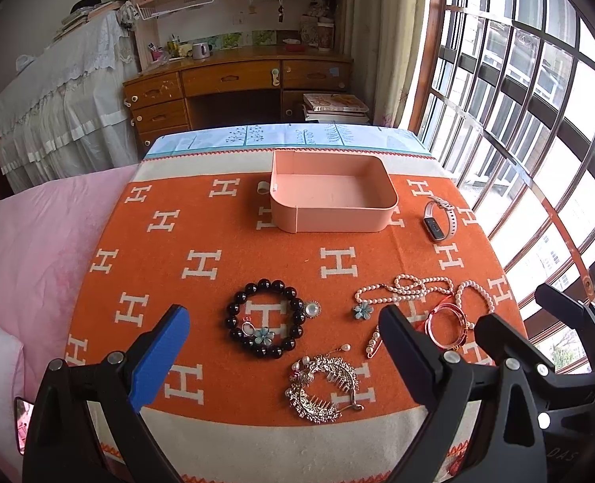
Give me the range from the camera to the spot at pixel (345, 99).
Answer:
~94.0 centimetres
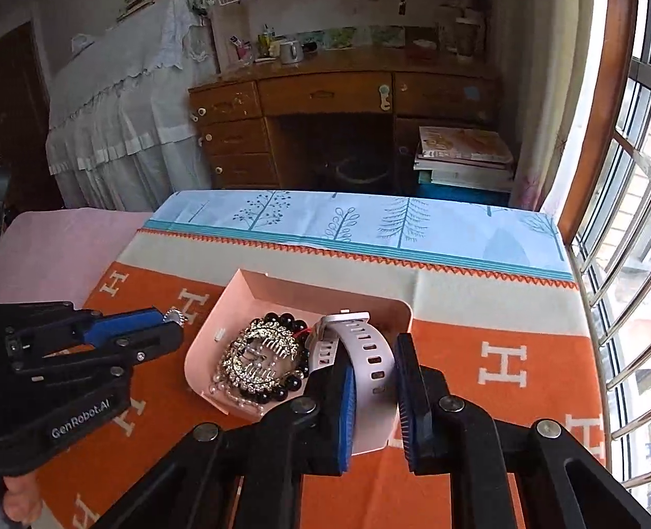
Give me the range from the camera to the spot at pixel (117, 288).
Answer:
~40.7 centimetres
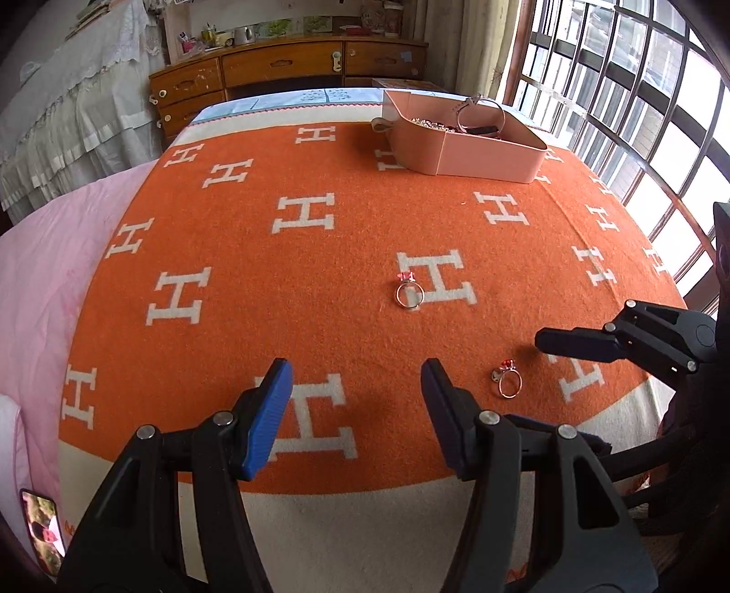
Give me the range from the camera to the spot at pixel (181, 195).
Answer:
~22.9 centimetres
